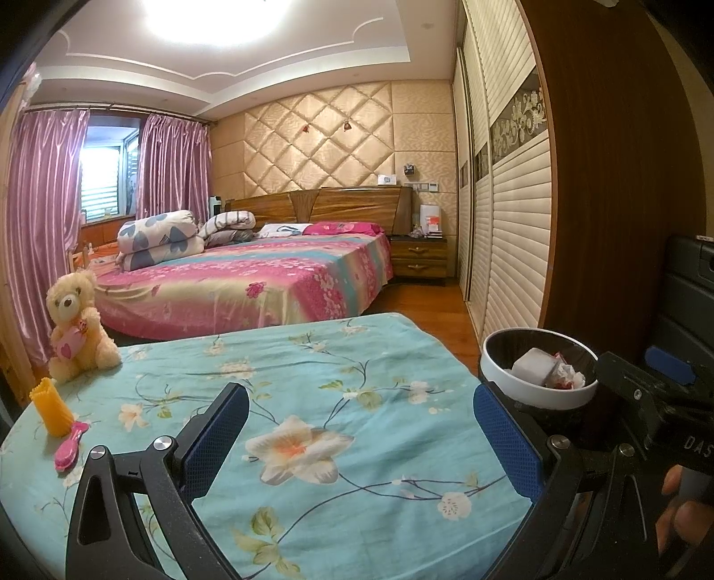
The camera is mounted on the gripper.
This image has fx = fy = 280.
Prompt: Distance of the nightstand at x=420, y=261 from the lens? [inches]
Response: 89.9 inches

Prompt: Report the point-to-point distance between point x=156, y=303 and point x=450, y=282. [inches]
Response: 84.3 inches

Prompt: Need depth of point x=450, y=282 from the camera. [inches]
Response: 92.4 inches

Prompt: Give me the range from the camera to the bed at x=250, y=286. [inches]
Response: 32.2 inches

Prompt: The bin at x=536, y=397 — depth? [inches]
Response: 10.6 inches

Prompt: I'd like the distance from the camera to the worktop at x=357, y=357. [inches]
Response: 16.1 inches

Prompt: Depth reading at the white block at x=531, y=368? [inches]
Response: 12.0 inches

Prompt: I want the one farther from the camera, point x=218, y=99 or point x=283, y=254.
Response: Point x=218, y=99

